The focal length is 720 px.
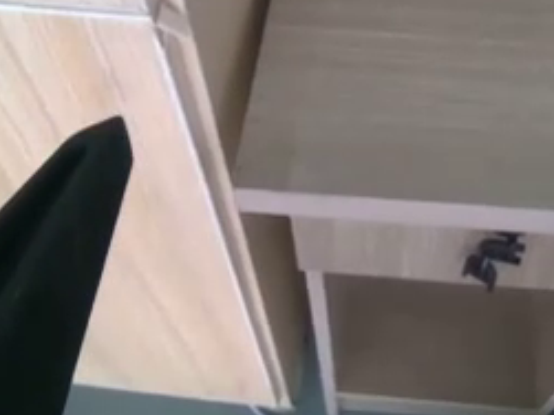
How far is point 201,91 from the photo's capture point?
0.439 m

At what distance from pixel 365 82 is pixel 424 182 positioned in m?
0.084

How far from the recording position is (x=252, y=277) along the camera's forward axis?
648mm

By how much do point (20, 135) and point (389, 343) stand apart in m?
0.653

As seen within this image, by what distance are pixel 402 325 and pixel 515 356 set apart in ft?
0.520

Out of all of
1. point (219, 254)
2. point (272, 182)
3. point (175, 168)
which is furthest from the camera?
point (219, 254)

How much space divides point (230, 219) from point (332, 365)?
346 mm

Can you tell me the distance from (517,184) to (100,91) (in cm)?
25.2

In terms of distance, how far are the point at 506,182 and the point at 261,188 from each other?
0.148m

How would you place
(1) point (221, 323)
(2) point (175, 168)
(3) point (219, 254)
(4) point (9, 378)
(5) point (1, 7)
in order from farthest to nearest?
(1) point (221, 323), (3) point (219, 254), (2) point (175, 168), (5) point (1, 7), (4) point (9, 378)

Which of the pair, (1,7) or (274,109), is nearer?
(1,7)

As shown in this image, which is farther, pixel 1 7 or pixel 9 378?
pixel 1 7

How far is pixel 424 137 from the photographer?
0.450 metres

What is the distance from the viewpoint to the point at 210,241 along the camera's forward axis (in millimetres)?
580

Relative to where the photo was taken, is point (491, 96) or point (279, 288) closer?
point (491, 96)

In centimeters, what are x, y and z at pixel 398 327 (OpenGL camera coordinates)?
(17.0, -16.8, -101.4)

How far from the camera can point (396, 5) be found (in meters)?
0.508

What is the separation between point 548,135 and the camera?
44.5 centimetres

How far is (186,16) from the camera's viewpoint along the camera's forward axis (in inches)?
15.28

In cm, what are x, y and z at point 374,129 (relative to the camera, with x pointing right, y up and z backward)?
(6.1, 4.9, -45.6)

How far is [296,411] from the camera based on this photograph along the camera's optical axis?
3.615ft

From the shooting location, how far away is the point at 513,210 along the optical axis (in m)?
0.421

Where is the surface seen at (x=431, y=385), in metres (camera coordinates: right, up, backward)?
(0.208, -0.239, -0.975)
